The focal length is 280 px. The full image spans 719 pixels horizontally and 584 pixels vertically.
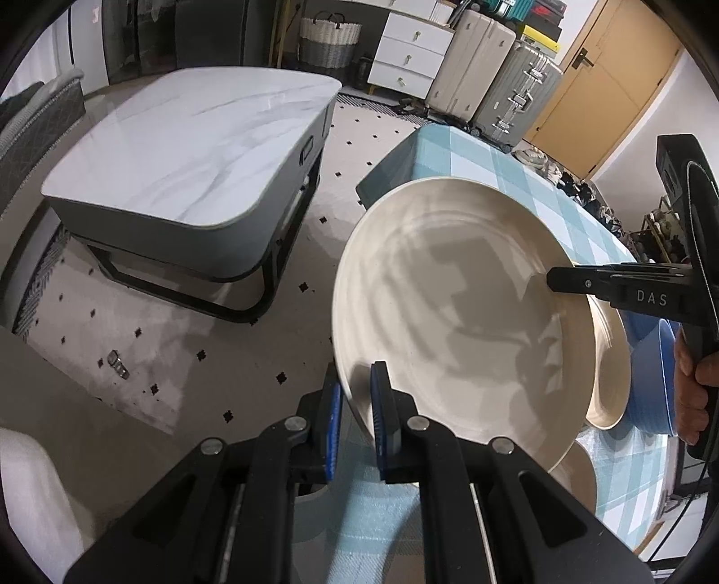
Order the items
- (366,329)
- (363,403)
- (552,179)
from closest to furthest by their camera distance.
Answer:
(363,403), (366,329), (552,179)

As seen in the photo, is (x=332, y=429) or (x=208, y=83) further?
(x=208, y=83)

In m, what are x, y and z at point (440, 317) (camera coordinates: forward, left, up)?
(0.148, -0.047, -0.010)

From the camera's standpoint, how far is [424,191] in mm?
152

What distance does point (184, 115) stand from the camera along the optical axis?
1.256 feet

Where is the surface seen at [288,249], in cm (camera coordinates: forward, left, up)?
(69.2, 17.7, 12.6)

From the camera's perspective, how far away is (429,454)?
60 mm

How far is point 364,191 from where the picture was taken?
0.466 m

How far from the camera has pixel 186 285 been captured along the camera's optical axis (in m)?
0.587

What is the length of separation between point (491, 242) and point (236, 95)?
60.6 cm

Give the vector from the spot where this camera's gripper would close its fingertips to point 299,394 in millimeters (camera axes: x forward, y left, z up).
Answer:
(423, 121, -170)

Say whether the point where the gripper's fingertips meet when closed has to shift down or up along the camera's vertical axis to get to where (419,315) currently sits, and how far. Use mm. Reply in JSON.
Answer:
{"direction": "up", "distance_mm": 26}

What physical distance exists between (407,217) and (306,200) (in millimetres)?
699

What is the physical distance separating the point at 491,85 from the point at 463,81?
165 millimetres

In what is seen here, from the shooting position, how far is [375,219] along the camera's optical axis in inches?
5.33

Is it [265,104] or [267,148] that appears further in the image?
[265,104]

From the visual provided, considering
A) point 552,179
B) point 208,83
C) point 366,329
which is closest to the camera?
point 366,329

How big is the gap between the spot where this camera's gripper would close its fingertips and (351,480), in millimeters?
75

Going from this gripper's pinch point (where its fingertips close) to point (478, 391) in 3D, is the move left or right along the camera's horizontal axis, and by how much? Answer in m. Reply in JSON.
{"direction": "right", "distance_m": 0.069}

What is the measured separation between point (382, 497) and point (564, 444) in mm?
116

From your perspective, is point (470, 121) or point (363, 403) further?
point (470, 121)

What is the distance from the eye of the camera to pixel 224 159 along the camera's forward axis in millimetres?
341

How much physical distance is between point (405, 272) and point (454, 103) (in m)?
1.604

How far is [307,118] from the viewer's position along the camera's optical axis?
43.3 cm

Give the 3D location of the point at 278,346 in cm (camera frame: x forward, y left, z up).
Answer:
(58.7, 17.3, -10.6)

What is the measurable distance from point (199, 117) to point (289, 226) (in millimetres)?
393

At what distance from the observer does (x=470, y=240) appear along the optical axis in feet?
0.541
